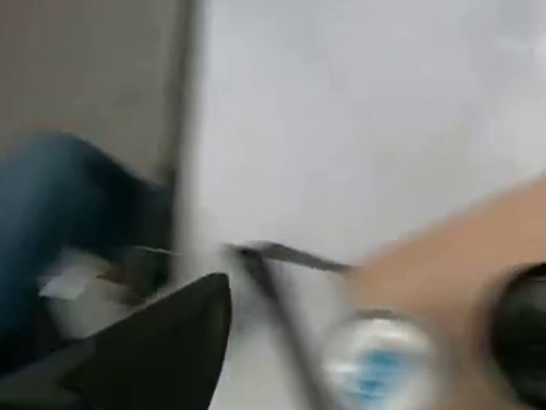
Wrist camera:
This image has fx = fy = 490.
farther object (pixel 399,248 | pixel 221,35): Pixel 221,35.
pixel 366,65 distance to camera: 42.6 centimeters.
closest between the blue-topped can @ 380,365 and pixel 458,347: The blue-topped can @ 380,365.
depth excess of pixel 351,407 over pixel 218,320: 10.4 centimeters.
